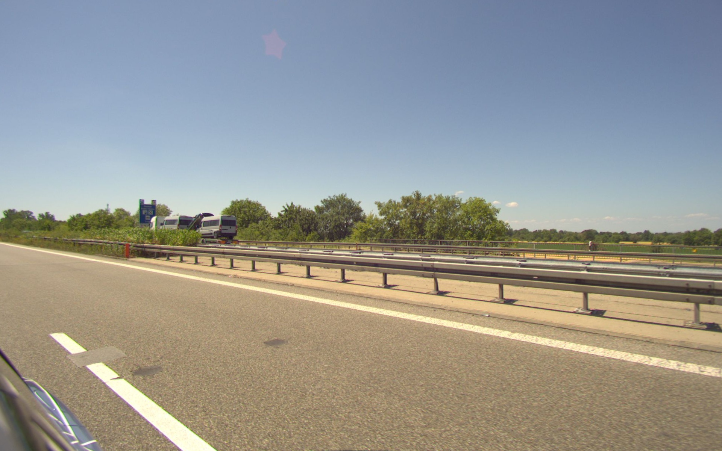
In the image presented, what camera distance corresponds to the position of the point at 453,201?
33.1m

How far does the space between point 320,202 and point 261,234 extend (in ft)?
37.3

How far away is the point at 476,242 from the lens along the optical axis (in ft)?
101

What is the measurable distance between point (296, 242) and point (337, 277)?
37.6m

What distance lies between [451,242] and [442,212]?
5.22 m

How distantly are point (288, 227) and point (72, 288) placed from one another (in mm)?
40483

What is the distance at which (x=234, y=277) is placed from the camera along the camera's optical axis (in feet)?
36.5

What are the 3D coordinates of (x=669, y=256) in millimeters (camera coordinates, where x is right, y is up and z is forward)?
(16606, -1646, 19805)

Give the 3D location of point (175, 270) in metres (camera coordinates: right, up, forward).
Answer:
(-6.45, -1.60, 13.46)

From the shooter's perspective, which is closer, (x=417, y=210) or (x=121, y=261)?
(x=121, y=261)

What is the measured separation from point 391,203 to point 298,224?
46.9 ft

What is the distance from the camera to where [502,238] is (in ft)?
108

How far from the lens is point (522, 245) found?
2582 cm

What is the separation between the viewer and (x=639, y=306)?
6.00 meters

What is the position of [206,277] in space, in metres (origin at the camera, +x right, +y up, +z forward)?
(-4.48, -1.57, 11.27)

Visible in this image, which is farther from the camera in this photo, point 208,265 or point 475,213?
point 475,213

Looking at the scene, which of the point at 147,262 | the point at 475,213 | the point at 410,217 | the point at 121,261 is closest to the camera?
the point at 147,262

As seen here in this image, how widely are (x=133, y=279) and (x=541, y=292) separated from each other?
10987 mm

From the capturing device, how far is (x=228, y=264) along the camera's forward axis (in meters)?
14.9

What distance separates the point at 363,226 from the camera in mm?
41689

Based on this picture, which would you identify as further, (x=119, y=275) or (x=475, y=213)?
(x=475, y=213)

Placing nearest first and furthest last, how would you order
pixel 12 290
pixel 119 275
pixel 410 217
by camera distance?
pixel 12 290 → pixel 119 275 → pixel 410 217

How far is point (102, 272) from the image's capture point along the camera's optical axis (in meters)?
13.3
